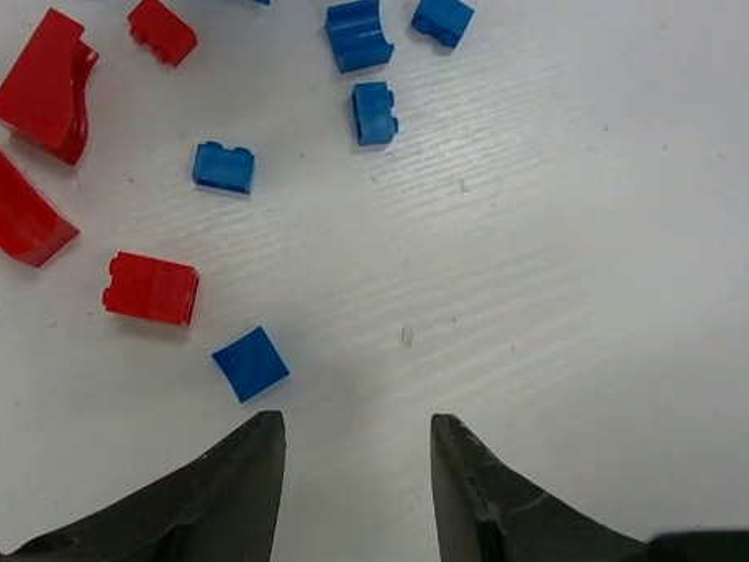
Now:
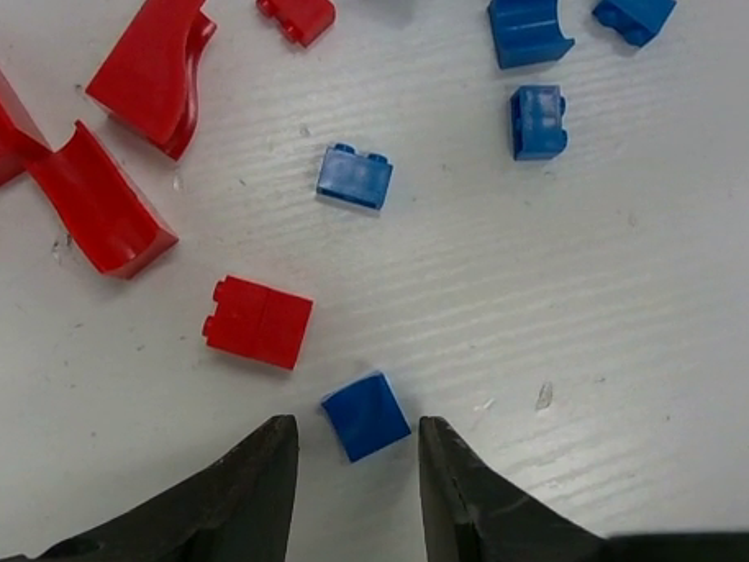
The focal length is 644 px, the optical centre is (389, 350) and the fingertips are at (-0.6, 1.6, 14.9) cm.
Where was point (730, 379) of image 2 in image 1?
[564, 312]
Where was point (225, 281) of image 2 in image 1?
[118, 256]
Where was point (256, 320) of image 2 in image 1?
[147, 287]
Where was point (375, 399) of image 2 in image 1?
[257, 349]
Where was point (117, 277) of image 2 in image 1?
[26, 265]
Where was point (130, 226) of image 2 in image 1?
[35, 220]
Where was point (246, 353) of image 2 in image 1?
[140, 314]
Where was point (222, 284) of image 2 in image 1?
[115, 260]
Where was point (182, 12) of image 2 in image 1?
[64, 42]
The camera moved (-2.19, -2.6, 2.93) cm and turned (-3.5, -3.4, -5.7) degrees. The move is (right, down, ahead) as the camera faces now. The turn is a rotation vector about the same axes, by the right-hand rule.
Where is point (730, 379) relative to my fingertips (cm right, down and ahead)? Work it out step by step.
In image 1: (564, 312)
Lens distortion: small
Corrected for the turn = (564, 312) rotated by (3.5, 3.4, 5.7) degrees = (612, 291)
Parallax in x = 612 - 730 = -118 px
Pixels from centre = 612 - 389 = 223 px
Depth = (focal length * move right - pixels from centre * move ahead) / parallax = (644 * (-2.19) - 223 * 2.93) / (-118) = (-1410.36 - 653.39) / (-118) = -2063.75 / (-118) = 17.5 cm
Right of the camera = (x - centre x) * depth / focal length = (730 - 389) * 17.5 / 644 = 9.3 cm
Down from the camera = (y - centre y) * depth / focal length = (379 - 350) * 17.5 / 644 = 0.8 cm
Offset = (right, down, depth) - fingertips = (9.3, 0.8, 17.5) - (-0.6, 1.6, 14.9) = (9.9, -0.8, 2.6) cm
Would closing now pinch that exact spot? no
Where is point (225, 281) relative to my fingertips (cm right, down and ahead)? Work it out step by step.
In image 1: (118, 256)
Lens distortion: small
Corrected for the turn = (118, 256) rotated by (3.5, 3.4, 5.7) degrees = (171, 194)
Parallax in y = 194 - 281 = -87 px
Pixels from centre = 194 - 350 = -156 px
Depth = (focal length * move down - pixels from centre * move ahead) / parallax = (644 * (-2.6) - (-156) * 2.93) / (-87) = (-1674.4 - (-457.08)) / (-87) = -1217.32 / (-87) = 14.0 cm
Right of the camera = (x - centre x) * depth / focal length = (225 - 389) * 14.0 / 644 = -3.6 cm
Down from the camera = (y - centre y) * depth / focal length = (281 - 350) * 14.0 / 644 = -1.5 cm
Offset = (right, down, depth) - fingertips = (-3.6, -1.5, 14.0) - (-0.6, 1.6, 14.9) = (-3.0, -3.1, -0.9) cm
Would closing now pinch that exact spot? no
